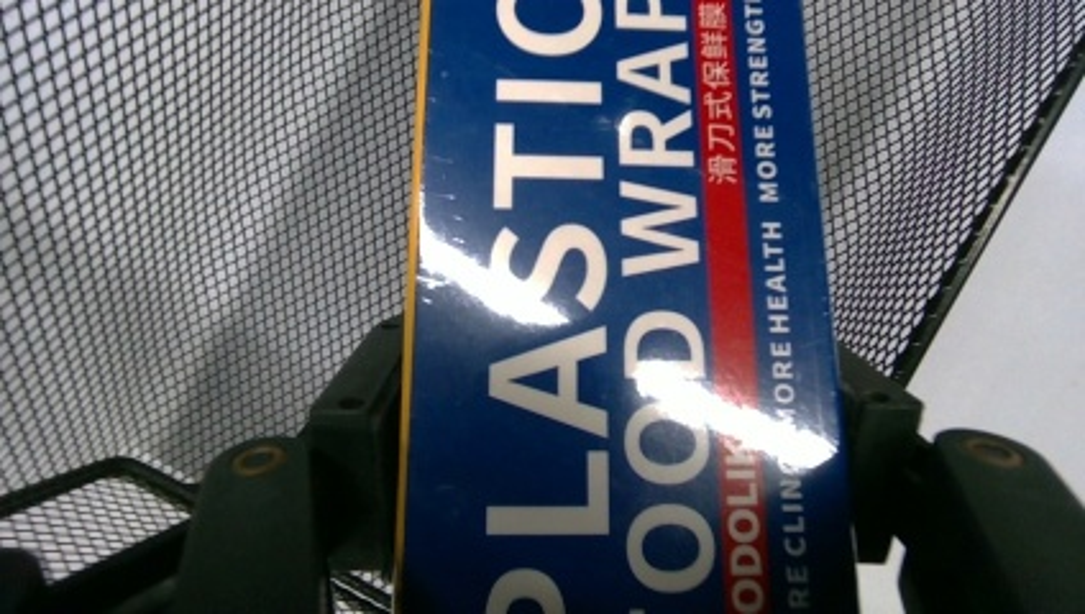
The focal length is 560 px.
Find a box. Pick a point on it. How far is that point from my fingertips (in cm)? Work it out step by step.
Where the fingertips would meet: at (585, 339), depth ≈ 11.2 cm
Box: at (628, 472), depth ≈ 6.9 cm
Forward = object depth - fingertip depth = 6.9 - 11.2 = -4.3 cm
Right of the fingertips ≈ 0.2 cm
Down from the fingertips ≈ 1.4 cm
Total distance = sqrt(forward^2 + right^2 + down^2) = sqrt((-4.3)^2 + 0.2^2 + 1.4^2) = 4.5 cm
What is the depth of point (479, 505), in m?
0.07
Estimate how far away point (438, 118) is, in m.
0.08
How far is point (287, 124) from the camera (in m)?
0.18
